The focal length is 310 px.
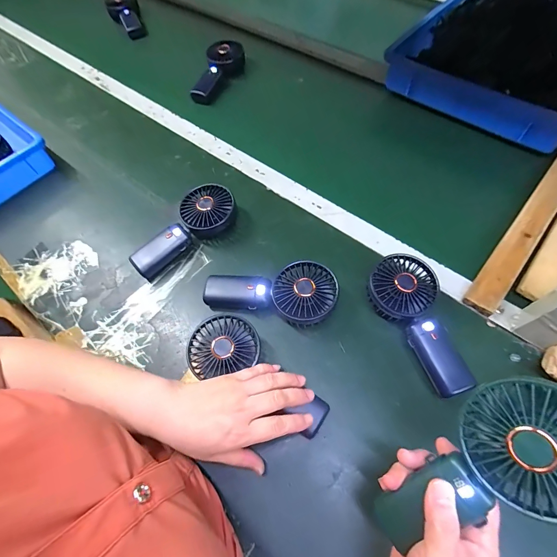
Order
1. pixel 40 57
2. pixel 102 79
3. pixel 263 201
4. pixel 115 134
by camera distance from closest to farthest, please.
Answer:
pixel 263 201
pixel 115 134
pixel 102 79
pixel 40 57

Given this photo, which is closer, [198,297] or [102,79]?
[198,297]

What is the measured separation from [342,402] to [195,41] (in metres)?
1.241

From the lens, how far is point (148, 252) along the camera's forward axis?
46.8 centimetres

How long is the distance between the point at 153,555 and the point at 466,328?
404 mm

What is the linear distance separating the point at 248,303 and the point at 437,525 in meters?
0.290

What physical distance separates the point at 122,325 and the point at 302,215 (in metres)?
0.324

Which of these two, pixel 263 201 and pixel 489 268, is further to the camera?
pixel 263 201

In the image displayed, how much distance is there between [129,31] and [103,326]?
0.876 m

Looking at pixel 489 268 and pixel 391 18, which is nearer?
pixel 489 268

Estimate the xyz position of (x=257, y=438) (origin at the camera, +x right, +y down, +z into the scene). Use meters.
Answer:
(-0.020, 0.154, 0.299)

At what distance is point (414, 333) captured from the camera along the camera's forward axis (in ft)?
1.255

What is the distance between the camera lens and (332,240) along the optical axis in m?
0.503

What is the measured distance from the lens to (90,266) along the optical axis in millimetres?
506

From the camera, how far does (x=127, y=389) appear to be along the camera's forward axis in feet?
0.995

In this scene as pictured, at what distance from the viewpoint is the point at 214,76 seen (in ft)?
2.339

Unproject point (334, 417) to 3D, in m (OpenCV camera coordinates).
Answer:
(0.067, 0.168, 0.374)

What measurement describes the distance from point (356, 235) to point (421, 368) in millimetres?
223

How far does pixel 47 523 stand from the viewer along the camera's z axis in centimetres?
17.2

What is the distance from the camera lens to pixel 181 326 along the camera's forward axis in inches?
17.27

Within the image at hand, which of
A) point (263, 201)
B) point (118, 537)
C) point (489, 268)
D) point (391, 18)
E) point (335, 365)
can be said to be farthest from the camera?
point (391, 18)

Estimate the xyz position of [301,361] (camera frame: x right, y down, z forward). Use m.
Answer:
(0.030, 0.108, 0.404)

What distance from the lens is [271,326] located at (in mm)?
418
